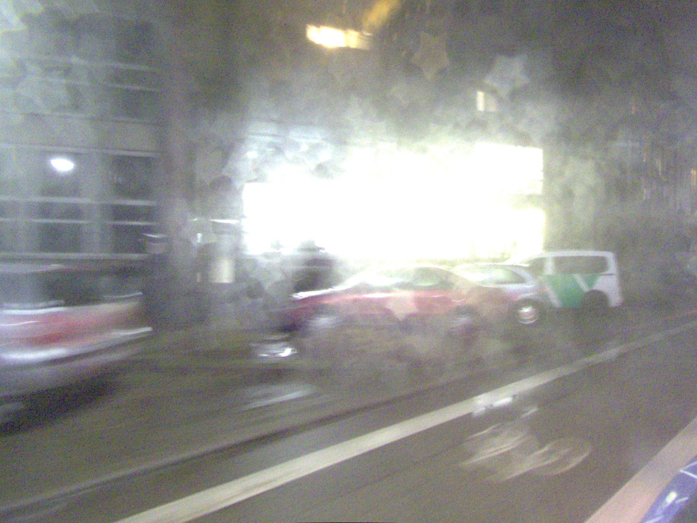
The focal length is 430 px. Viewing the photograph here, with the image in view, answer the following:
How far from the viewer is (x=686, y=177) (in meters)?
45.1

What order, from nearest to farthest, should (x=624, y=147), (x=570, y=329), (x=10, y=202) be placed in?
(x=570, y=329) < (x=10, y=202) < (x=624, y=147)

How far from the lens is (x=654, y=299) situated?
46.4ft

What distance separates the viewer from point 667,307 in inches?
532

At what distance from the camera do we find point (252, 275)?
40.1ft

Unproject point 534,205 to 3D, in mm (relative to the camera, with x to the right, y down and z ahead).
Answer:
(11133, -3194, 25913)

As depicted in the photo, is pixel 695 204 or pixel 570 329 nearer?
pixel 570 329

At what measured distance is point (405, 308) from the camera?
8.04 metres

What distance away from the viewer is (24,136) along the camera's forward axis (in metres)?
11.4

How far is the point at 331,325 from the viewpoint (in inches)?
317

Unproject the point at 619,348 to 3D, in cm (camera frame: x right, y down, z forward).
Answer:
(726, 225, 1166)

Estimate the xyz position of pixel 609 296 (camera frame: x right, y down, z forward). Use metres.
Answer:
(7.06, 0.91, 11.77)

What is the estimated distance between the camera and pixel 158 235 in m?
10.7

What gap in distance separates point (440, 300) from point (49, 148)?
436 inches

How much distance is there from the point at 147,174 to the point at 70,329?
1151 cm

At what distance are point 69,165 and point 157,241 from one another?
5.55 m

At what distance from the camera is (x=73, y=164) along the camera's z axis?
13775mm

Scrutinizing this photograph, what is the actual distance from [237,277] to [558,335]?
8.49m

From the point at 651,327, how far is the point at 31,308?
11624mm

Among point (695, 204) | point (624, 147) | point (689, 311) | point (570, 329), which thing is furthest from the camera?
point (695, 204)

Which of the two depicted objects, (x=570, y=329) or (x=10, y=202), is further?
(x=10, y=202)

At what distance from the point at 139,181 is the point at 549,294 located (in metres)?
14.5

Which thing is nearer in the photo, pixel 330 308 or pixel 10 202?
pixel 330 308
